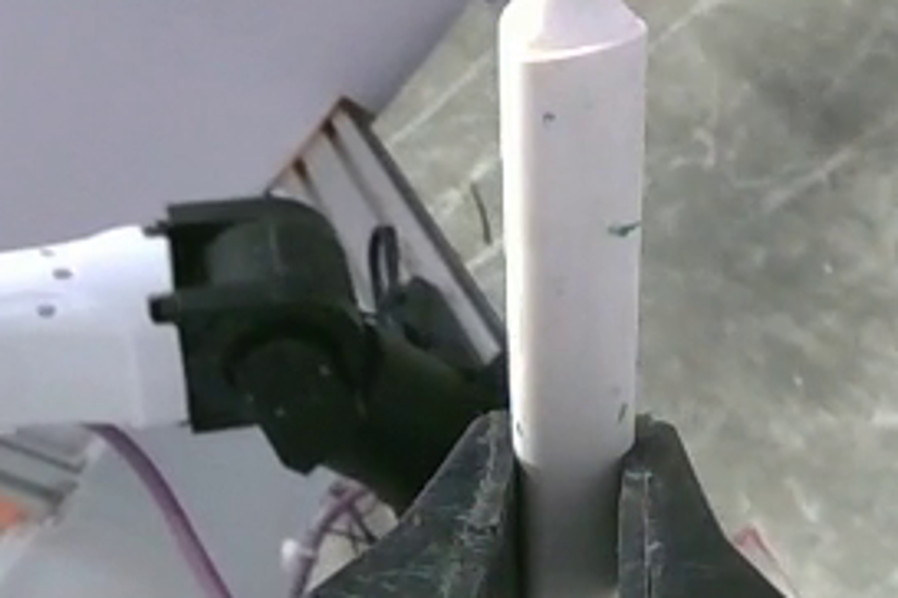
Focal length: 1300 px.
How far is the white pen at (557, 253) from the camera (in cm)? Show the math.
Physical span ≈ 1.2 cm
Endpoints: (504, 253), (639, 253)
Span in pixels = 639 - 504 = 135 px
Distance from the camera = focal length · physical span / span in pixels = 1300 · 1.2 / 135 = 11.6 cm
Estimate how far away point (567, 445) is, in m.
0.128
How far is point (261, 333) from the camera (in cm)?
46.6
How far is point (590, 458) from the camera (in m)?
0.129
